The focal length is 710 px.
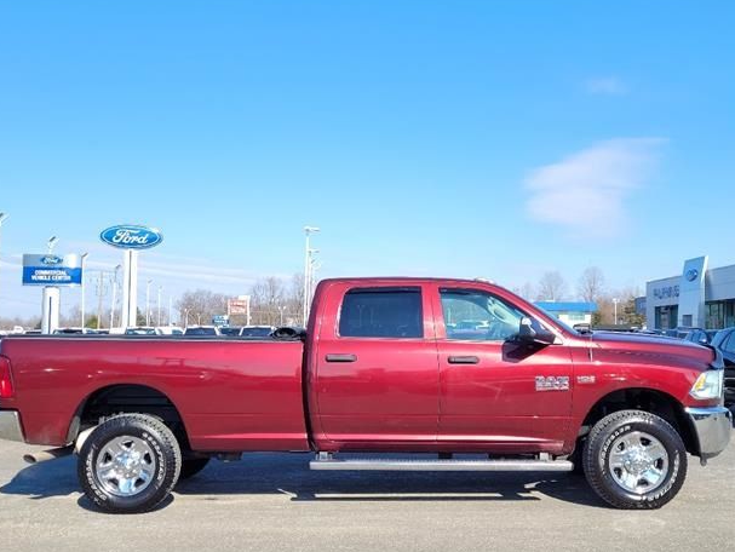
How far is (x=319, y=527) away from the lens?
573 cm

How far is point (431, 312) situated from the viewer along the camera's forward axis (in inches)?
252

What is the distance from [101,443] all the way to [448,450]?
10.1 feet

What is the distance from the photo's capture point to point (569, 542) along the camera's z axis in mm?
5271

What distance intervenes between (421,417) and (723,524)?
8.42ft

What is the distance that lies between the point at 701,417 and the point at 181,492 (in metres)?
4.90

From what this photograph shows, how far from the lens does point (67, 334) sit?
6.59m

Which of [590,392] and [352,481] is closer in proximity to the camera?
[590,392]

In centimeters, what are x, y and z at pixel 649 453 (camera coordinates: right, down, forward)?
(244, 154, 614)

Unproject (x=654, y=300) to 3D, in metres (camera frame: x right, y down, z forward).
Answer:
(23.33, 2.03, 57.67)

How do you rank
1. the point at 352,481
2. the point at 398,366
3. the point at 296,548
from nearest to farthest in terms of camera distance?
1. the point at 296,548
2. the point at 398,366
3. the point at 352,481

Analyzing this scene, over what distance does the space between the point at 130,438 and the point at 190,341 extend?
1.02 meters

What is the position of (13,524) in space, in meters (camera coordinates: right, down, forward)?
(-2.99, 2.11, 5.94)

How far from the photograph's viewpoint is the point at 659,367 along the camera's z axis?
6.15 metres

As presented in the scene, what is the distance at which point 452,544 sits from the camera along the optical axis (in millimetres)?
5265

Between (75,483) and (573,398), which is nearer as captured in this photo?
(573,398)

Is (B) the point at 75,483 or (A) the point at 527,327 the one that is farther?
(B) the point at 75,483

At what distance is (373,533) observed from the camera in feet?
18.2

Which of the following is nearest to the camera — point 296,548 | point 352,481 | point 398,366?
point 296,548

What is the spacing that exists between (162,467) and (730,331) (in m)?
11.0

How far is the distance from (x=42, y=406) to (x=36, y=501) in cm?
107

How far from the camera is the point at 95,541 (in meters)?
5.47

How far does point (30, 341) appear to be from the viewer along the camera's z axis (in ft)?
20.9
